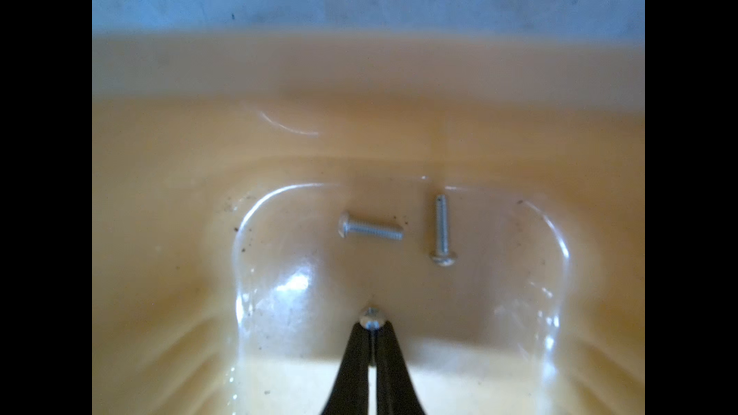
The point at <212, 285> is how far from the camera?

About 9cm from the camera.

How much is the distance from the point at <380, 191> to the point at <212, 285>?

Looks like 8cm.

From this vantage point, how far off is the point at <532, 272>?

Somewhere near 9cm.

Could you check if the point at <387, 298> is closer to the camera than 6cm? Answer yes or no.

No

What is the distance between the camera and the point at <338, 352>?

Roughly 10cm.

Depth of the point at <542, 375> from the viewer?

I'd estimate 10cm.

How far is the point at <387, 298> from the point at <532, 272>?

About 6cm, straight-line.

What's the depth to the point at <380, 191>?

Somewhere near 9cm.

